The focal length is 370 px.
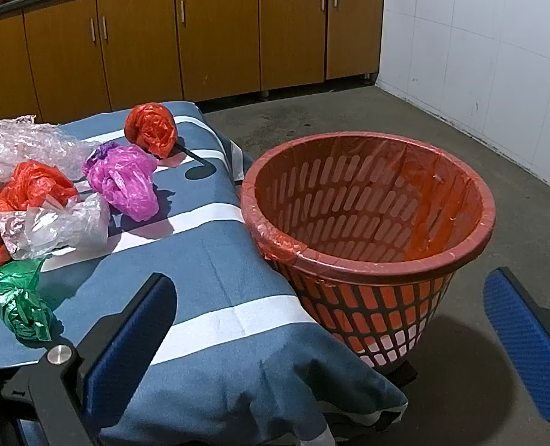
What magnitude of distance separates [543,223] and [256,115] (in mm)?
1401

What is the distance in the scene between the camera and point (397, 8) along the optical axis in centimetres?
169.6

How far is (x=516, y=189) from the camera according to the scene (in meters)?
1.194

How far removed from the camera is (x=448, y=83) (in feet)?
5.109

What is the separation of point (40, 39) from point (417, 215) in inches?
68.69

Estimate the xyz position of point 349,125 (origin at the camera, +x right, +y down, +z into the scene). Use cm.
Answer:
(35.0, -46.0, 168.5)

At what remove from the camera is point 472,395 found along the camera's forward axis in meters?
0.653

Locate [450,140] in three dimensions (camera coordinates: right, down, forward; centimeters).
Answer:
(79.4, -36.5, 152.4)

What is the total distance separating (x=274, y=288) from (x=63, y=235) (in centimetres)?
19.1

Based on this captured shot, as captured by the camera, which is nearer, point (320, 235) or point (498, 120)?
point (320, 235)

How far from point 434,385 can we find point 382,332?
44.7 cm

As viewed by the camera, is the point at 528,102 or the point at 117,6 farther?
the point at 117,6

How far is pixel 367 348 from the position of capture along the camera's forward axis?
410mm

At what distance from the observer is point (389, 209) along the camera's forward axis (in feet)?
1.771

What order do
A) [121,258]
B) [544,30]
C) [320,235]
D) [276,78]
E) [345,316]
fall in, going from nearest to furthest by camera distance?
[121,258]
[345,316]
[320,235]
[544,30]
[276,78]

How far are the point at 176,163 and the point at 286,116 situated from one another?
1.430 meters

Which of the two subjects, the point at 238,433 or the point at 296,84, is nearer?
the point at 238,433

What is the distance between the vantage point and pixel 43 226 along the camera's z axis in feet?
0.951

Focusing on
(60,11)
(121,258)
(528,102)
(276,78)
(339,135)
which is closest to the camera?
(121,258)

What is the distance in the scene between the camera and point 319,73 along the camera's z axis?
1.940 meters

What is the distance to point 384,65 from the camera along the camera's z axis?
6.506ft

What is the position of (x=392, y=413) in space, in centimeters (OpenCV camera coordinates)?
(12.0, 21.5, 35.6)

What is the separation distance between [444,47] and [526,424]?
1615mm
